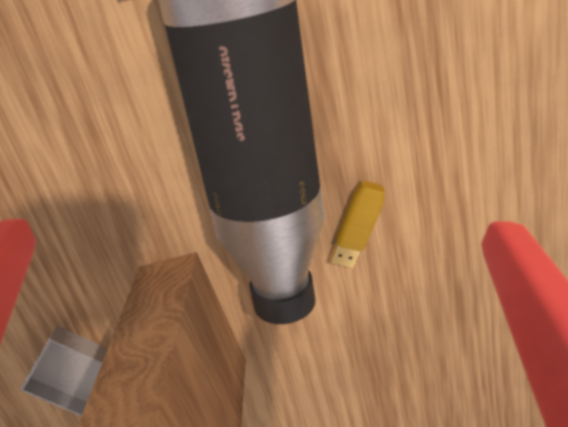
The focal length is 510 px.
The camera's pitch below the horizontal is 59 deg.
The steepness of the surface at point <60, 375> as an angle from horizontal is 0 deg.
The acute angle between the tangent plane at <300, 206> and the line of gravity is 51 deg.
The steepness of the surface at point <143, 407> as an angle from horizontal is 90 deg.
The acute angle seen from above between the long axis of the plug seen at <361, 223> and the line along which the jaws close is 76 deg.
